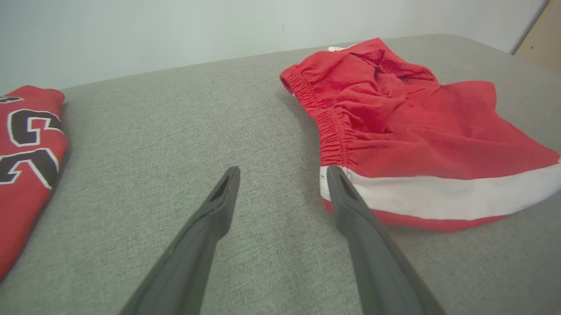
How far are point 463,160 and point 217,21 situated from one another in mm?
503

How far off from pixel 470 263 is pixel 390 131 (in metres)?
0.116

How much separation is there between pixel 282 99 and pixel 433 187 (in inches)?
6.82

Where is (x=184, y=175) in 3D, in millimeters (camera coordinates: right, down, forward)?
(-80, 19, 178)

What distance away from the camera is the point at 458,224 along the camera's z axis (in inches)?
6.21

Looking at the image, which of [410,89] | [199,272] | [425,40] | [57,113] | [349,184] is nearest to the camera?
[199,272]

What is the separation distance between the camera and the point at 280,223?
6.08 inches

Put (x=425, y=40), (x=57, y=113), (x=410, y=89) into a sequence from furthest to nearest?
1. (x=425, y=40)
2. (x=410, y=89)
3. (x=57, y=113)

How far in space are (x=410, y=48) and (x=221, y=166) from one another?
0.450 metres

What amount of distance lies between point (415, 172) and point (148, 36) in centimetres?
52.3

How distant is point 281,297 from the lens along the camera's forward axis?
127mm

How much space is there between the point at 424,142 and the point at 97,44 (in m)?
0.564

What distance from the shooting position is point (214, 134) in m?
0.211

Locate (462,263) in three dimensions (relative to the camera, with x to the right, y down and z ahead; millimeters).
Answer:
(128, 79, 144)

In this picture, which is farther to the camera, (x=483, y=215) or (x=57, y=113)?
(x=57, y=113)

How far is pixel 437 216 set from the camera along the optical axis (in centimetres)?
15.4

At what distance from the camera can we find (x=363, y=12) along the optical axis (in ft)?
1.907

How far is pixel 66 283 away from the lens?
0.410 feet

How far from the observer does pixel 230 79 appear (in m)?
0.296

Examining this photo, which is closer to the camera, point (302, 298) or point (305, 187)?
point (302, 298)

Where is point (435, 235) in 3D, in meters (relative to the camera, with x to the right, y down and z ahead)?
(0.116, 0.062, 0.155)

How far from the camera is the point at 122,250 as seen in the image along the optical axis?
13.9 cm

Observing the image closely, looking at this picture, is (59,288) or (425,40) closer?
(59,288)
